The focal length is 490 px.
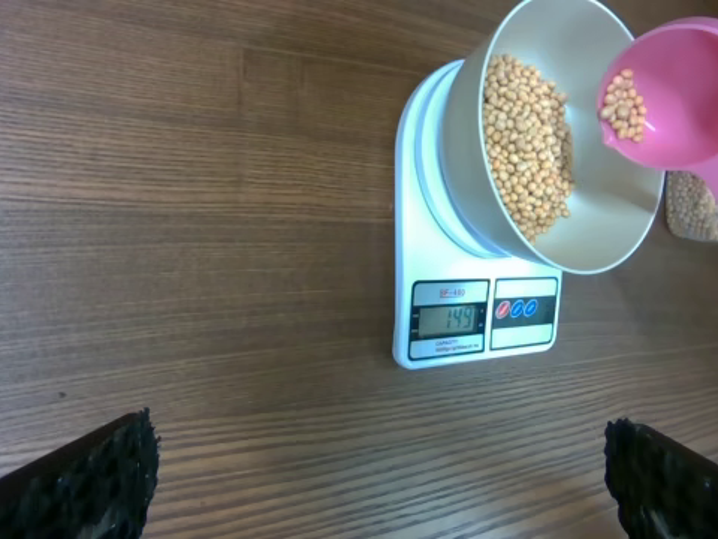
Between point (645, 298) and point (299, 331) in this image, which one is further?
point (645, 298)

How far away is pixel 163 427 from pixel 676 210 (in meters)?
0.49

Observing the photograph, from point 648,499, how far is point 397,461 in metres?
0.28

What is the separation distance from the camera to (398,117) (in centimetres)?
34.0

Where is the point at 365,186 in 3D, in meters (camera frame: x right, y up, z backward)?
(0.005, 0.056, -0.329)

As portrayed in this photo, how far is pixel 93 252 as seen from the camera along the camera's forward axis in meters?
0.26

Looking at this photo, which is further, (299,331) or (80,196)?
(299,331)

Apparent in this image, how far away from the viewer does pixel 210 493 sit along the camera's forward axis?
11.29 inches

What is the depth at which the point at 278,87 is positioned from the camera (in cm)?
30.3

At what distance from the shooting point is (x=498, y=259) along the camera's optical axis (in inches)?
13.77

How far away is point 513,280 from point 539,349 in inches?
2.62

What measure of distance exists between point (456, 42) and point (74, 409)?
0.34m

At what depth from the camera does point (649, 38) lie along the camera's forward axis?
0.752 ft

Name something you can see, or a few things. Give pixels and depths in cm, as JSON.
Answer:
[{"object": "pink scoop", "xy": [676, 90], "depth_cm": 23.9}, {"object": "white bowl", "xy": [587, 225], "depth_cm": 33.5}]

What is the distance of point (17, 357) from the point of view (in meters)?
0.25

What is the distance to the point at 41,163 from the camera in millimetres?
252

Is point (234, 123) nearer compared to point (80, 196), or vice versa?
point (80, 196)

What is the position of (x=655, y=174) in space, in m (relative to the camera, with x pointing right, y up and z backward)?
(0.202, 0.065, -0.315)
